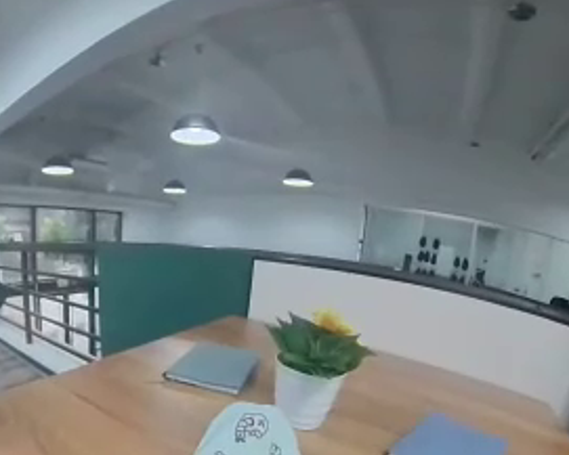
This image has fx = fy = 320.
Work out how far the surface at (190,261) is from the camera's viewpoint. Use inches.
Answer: 46.1 inches.
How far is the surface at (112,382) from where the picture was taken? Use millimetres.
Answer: 454 millimetres.
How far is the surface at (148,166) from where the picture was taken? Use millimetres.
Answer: 5161 millimetres.
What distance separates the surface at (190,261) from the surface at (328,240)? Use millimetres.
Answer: 5169 millimetres.
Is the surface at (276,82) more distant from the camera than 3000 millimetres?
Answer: Yes.
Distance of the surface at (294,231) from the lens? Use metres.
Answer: 6.172 metres.
